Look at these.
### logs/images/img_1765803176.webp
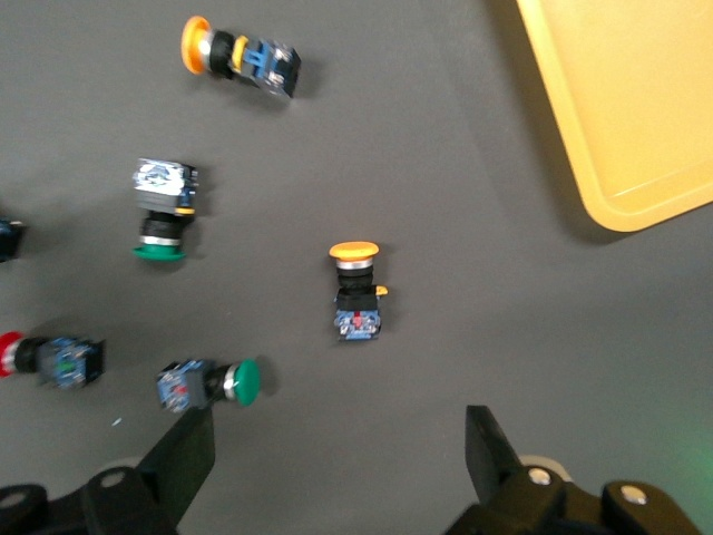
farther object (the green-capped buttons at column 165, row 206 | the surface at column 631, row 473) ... The surface at column 631, row 473.
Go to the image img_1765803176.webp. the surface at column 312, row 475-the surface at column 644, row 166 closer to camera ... The surface at column 644, row 166.
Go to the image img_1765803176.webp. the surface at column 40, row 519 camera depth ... 98 mm.
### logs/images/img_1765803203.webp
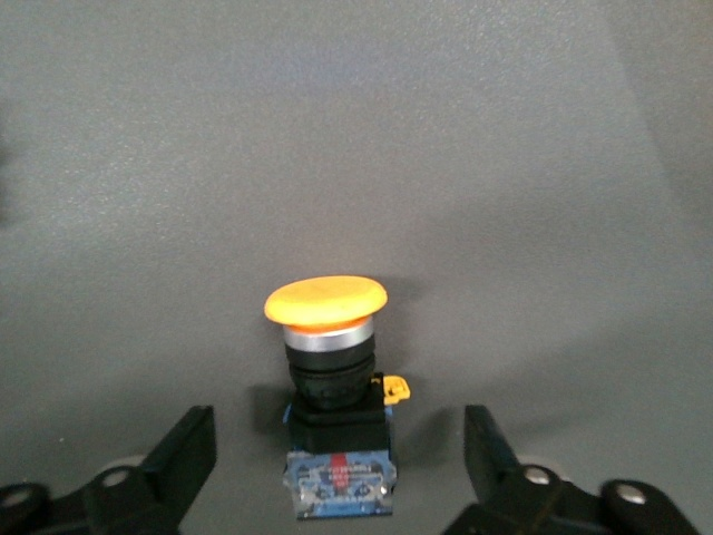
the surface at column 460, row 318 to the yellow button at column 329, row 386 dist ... 56 mm.
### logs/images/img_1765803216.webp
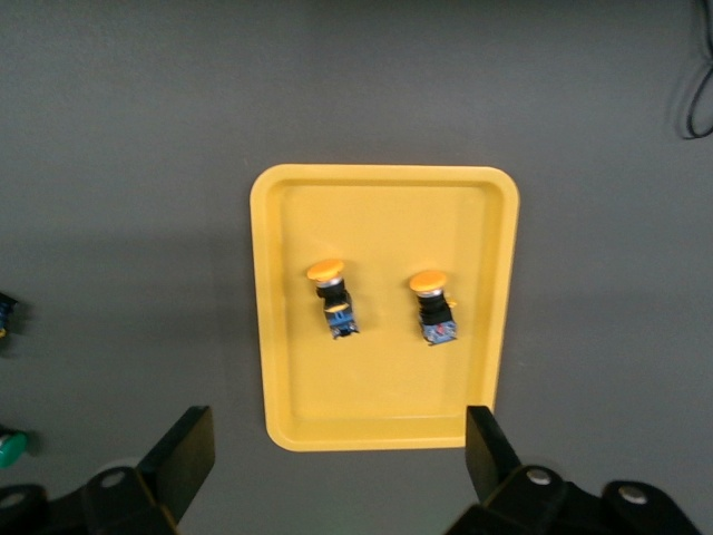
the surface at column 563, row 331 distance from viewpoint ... 514 mm.
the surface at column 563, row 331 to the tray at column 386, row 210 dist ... 261 mm.
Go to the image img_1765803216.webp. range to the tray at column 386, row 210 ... 458 mm.
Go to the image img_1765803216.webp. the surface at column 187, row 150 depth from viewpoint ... 433 mm.
